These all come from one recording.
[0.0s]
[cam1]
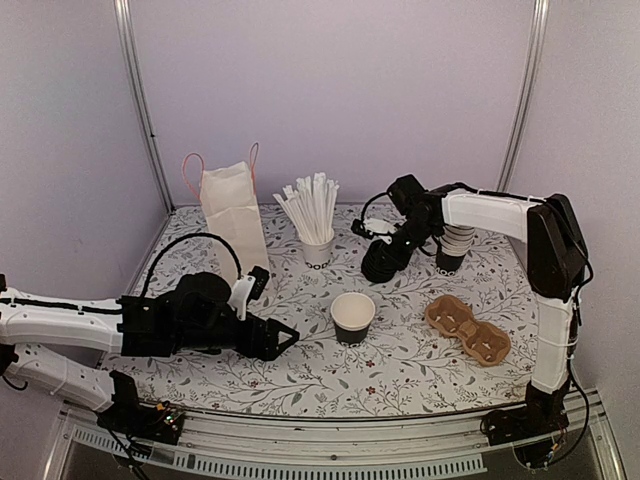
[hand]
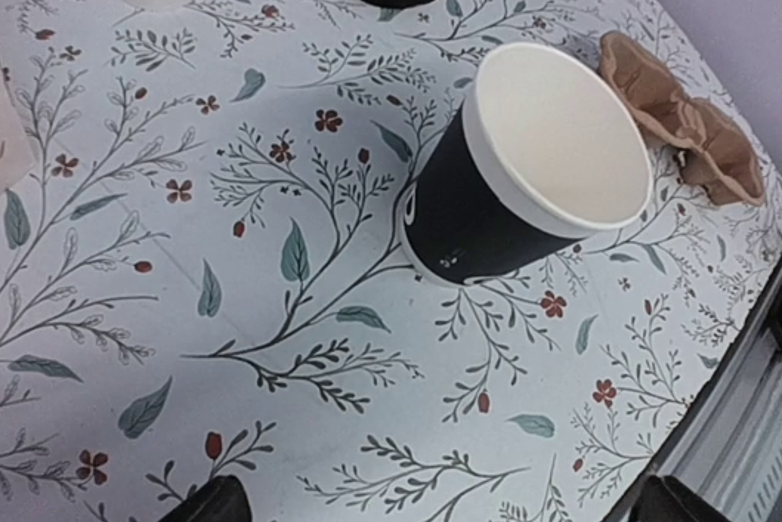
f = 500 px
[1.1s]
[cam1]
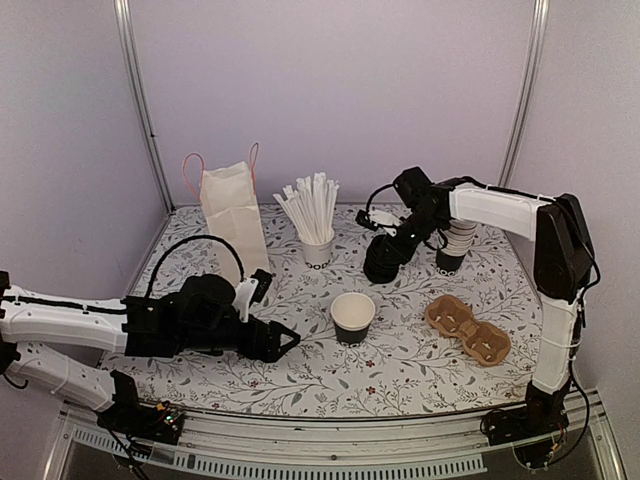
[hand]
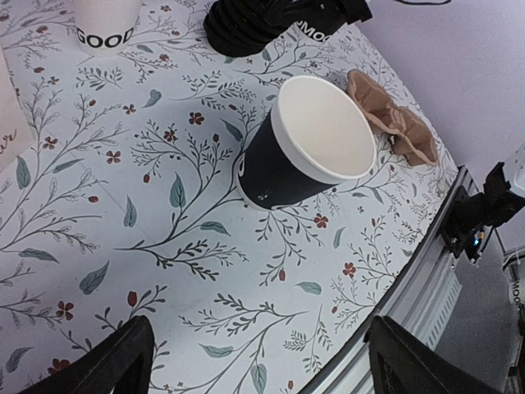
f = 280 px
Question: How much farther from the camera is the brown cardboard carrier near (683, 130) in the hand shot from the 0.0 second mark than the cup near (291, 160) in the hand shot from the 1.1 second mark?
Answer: 205 mm.

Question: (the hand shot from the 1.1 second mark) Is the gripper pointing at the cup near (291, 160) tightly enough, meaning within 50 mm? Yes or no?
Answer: Yes.

